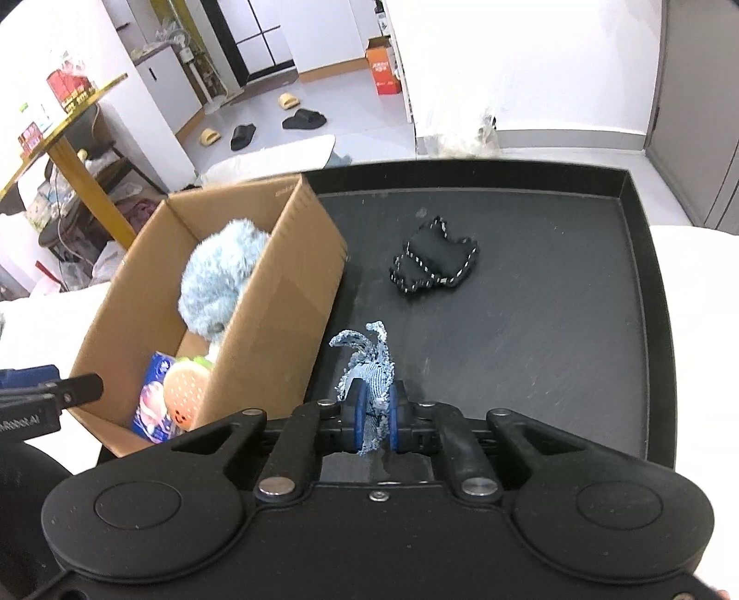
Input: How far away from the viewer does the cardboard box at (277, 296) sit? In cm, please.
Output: 18.8
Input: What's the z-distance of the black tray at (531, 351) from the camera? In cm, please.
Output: 20.9
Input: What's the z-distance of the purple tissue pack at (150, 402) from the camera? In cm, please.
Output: 22.4
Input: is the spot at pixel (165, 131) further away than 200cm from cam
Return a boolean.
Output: false
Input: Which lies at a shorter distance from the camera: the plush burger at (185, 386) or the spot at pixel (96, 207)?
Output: plush burger at (185, 386)
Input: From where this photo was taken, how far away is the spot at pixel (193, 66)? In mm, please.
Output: 1974
